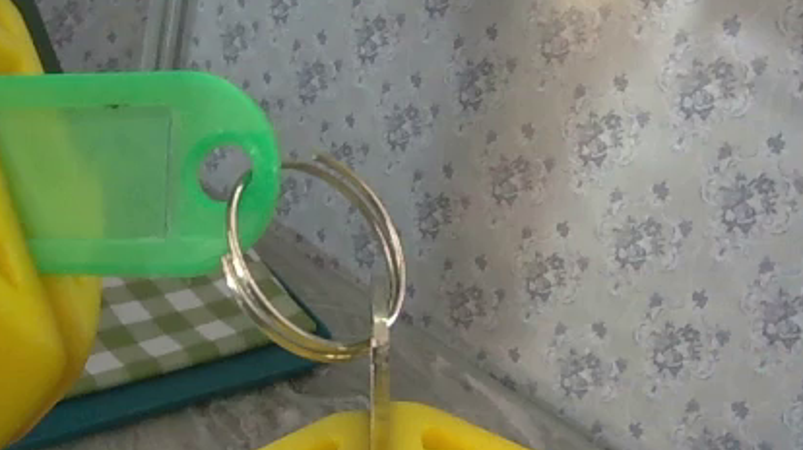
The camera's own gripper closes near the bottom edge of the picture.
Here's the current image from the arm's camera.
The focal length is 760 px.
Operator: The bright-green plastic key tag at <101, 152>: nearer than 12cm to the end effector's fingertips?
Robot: Yep.
